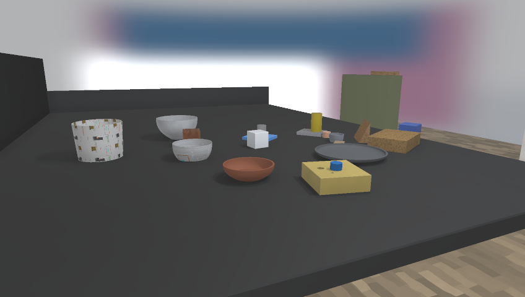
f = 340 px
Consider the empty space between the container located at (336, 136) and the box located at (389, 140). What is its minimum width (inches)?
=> 3.3
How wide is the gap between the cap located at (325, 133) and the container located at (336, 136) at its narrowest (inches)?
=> 1.3
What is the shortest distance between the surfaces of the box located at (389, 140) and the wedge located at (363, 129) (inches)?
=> 0.8
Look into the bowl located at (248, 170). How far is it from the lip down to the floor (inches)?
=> 0.9
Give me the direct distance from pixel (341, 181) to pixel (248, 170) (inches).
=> 7.9
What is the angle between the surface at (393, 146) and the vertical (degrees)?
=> 0
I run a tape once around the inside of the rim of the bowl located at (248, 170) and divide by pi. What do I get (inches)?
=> 3.8
